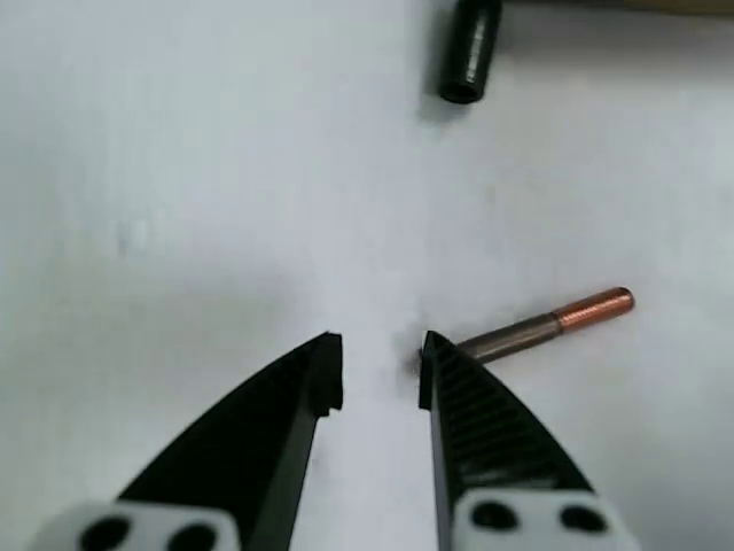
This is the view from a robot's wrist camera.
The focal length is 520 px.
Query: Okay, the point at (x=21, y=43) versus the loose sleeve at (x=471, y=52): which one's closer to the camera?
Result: It looks like the loose sleeve at (x=471, y=52) is nearer.
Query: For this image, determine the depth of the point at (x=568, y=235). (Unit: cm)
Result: About 18.7 centimetres.
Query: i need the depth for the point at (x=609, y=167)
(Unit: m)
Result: It's roughly 0.190 metres from the lens.
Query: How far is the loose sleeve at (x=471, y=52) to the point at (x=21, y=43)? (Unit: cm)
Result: Estimated: 18.1 centimetres.
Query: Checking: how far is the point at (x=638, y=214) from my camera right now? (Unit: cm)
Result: 18.7 centimetres or so.
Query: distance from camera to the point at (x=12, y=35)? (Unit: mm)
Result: 211 millimetres, roughly.
